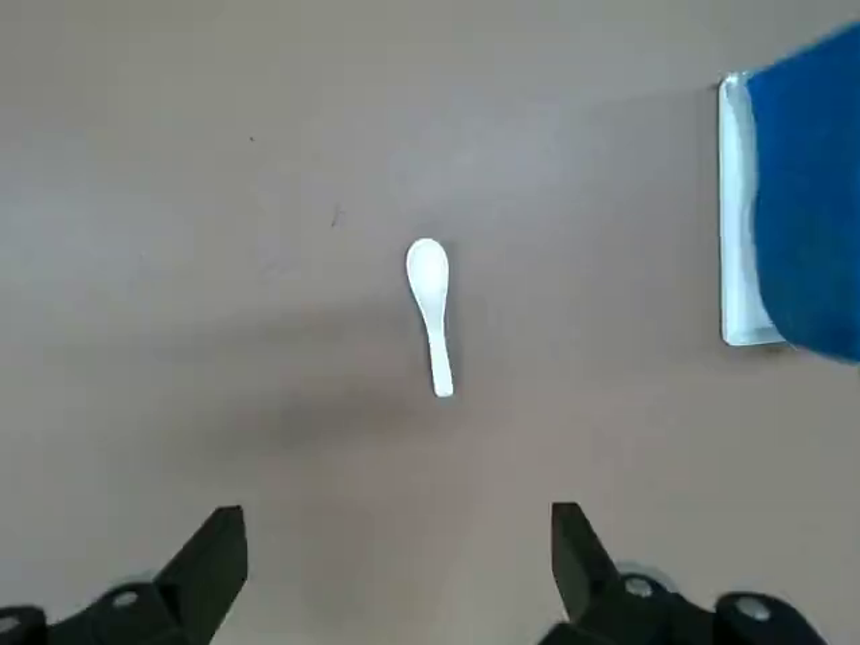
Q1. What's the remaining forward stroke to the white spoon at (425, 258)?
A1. About 312 mm, forward only.

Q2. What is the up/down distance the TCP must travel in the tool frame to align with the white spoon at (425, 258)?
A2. 77 mm up in the wrist view.

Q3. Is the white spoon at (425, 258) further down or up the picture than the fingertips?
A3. In the picture, the white spoon at (425, 258) appears further up.

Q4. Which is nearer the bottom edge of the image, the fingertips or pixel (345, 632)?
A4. Pixel (345, 632) is nearer the bottom of the image than the fingertips.

